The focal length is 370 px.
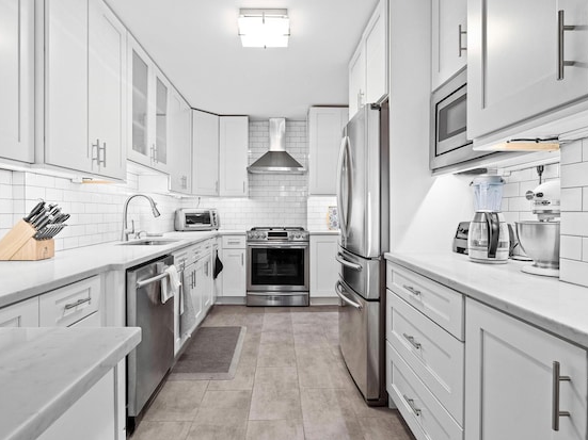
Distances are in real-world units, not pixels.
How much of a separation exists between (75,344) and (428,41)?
2384 mm

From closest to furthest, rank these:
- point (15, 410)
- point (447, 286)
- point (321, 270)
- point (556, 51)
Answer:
1. point (15, 410)
2. point (556, 51)
3. point (447, 286)
4. point (321, 270)

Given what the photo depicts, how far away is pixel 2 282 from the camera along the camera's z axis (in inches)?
49.5

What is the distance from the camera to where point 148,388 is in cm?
203

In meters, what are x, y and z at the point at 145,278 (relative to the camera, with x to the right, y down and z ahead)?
(-0.81, 0.32, 2.01)

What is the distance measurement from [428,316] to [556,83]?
0.98m

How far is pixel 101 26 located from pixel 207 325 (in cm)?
271

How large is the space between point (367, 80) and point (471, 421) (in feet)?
7.17

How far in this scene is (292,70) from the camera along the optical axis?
3407 mm

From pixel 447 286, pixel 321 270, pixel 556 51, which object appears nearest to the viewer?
pixel 556 51

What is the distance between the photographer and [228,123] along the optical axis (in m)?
4.86

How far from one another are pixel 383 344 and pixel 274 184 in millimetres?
3383

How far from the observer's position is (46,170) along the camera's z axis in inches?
72.1

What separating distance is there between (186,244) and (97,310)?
1.19m

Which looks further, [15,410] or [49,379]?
[49,379]

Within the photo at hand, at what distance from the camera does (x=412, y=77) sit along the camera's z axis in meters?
2.22

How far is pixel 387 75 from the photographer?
2241 millimetres

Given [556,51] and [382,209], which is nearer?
[556,51]

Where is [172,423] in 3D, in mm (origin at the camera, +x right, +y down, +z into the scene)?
(-642, 1075, 1958)

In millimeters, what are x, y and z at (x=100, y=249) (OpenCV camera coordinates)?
(-1230, 190, 2351)

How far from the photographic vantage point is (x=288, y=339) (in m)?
3.32

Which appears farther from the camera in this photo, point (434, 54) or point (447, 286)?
point (434, 54)

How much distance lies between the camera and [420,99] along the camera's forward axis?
2.22m
